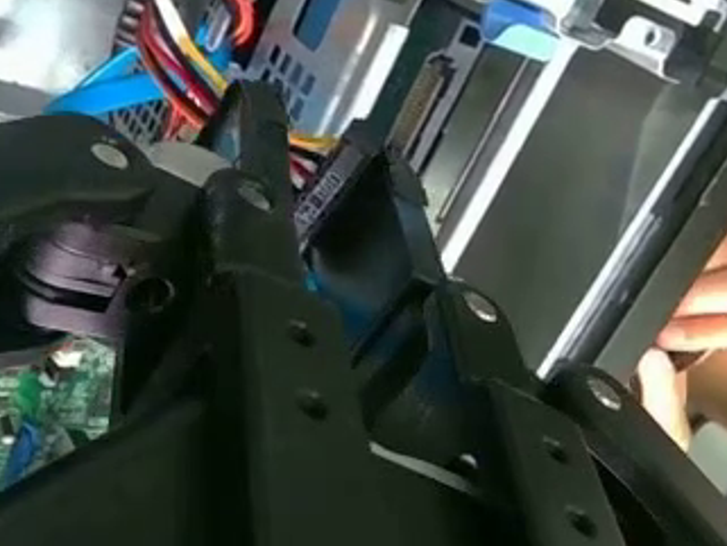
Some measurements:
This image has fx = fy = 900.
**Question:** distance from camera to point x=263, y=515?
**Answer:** 6.8 centimetres

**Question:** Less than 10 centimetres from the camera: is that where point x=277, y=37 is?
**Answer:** No

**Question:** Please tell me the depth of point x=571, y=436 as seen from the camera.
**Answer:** 10.3 centimetres

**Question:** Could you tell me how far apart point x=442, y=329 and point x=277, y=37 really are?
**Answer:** 13.0 centimetres

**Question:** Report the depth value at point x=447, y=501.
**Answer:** 9.2 centimetres

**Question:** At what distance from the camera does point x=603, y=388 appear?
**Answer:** 12.6 centimetres

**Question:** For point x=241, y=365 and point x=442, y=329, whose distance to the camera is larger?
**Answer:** Point x=442, y=329

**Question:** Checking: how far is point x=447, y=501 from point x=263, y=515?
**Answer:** 2.9 centimetres

